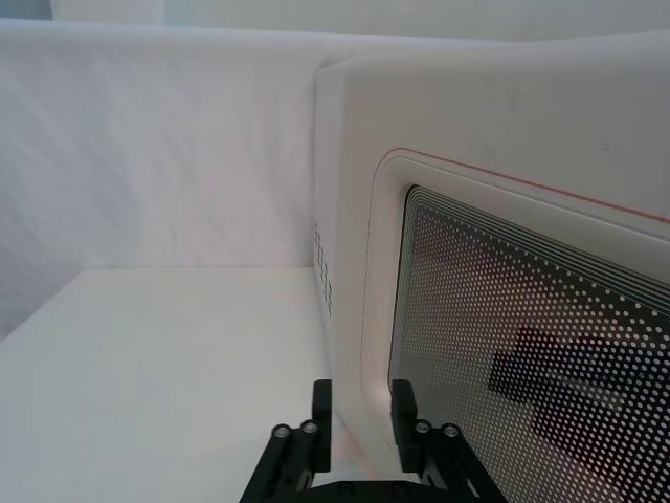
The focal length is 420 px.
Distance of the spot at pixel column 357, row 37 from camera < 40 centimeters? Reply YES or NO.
NO
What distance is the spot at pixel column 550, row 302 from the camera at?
13.3 centimeters
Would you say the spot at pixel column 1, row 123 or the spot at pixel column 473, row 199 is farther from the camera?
the spot at pixel column 1, row 123
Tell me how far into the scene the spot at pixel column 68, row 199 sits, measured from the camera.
50.8 centimeters
